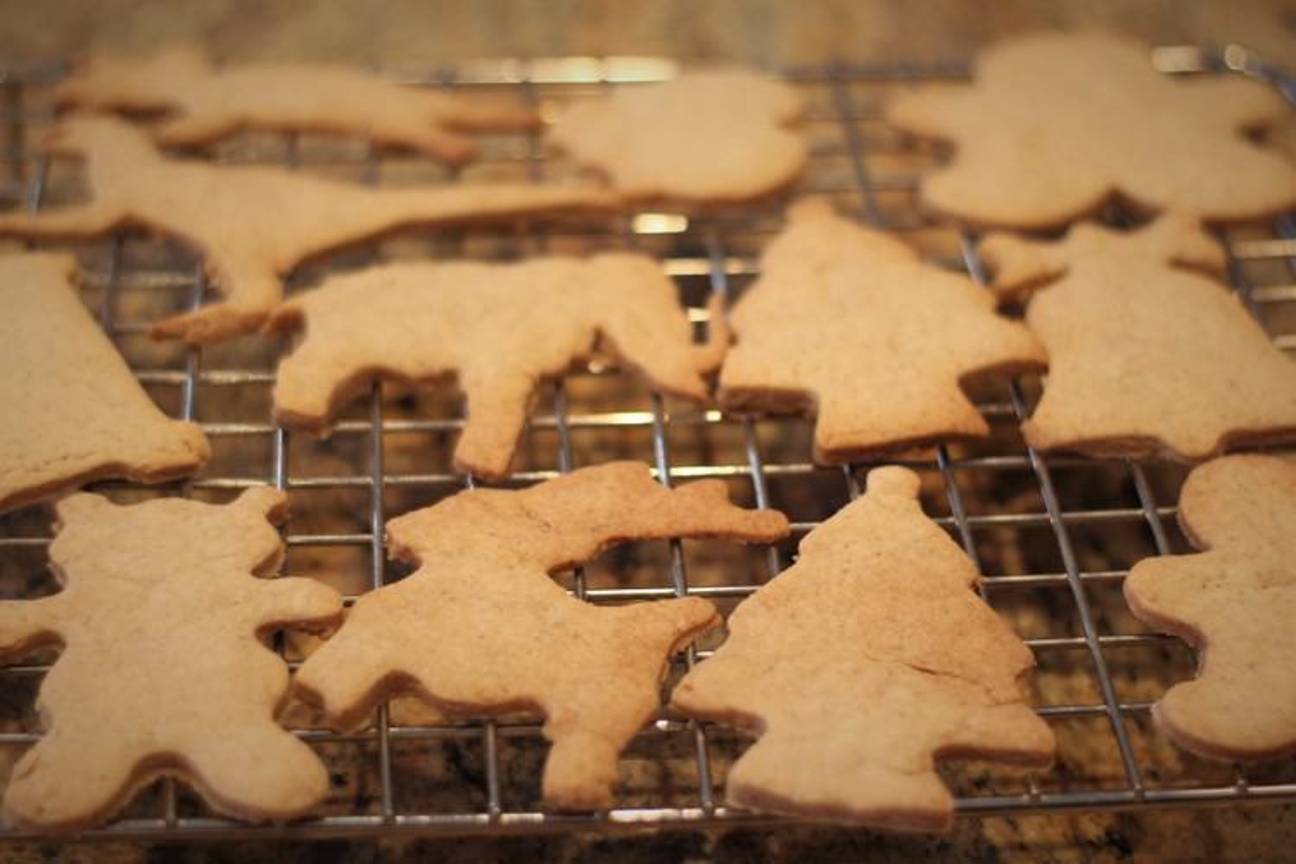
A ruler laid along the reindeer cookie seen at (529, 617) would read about 0.085 m.
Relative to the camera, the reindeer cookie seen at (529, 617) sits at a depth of 0.369 m.
